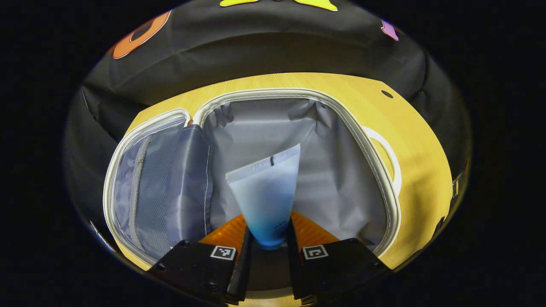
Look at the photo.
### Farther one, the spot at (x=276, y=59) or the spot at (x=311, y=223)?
the spot at (x=276, y=59)

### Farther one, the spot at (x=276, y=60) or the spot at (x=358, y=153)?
the spot at (x=276, y=60)

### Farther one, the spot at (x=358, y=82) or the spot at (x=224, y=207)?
the spot at (x=358, y=82)

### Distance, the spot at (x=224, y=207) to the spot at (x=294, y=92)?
20.0 cm

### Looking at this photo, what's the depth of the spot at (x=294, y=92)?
17.8 cm

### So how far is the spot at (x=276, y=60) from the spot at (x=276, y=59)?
0.7 cm

